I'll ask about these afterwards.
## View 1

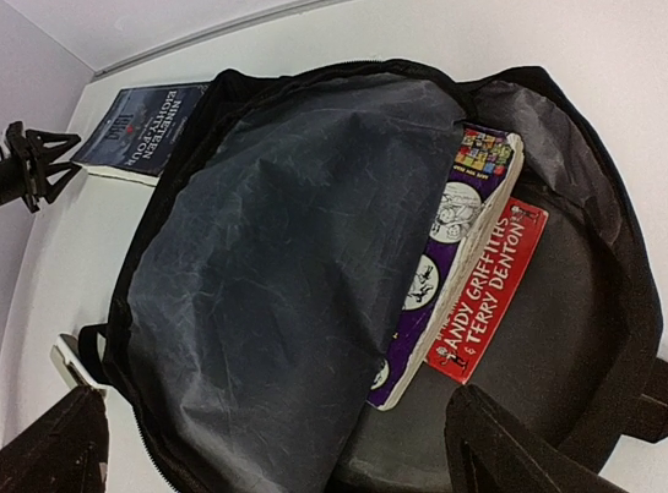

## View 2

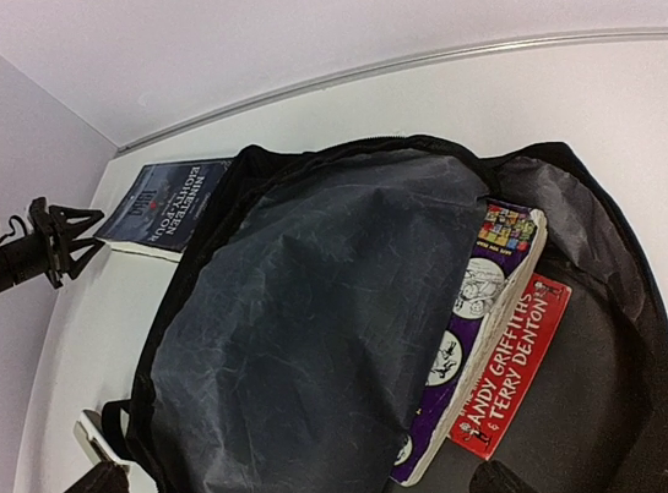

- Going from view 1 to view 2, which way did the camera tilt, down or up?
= up
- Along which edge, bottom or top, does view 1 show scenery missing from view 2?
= bottom
